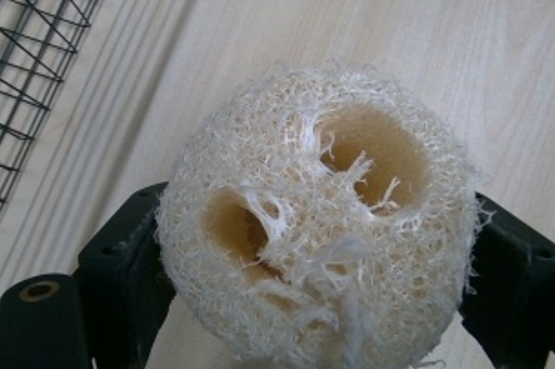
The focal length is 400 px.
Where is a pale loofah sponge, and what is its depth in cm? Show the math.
Position in the image: (319, 213)
Endpoints: (183, 157), (461, 288)
Apparent size = √((461 − 183)² + (288 − 157)²) = 307 px
Real size ≈ 5.4 cm
Depth = focal length × real size / apparent size = 400 × 5.4 / 307 = 7.0 cm
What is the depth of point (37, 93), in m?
0.162
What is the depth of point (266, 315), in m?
0.063
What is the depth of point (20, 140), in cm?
16.0
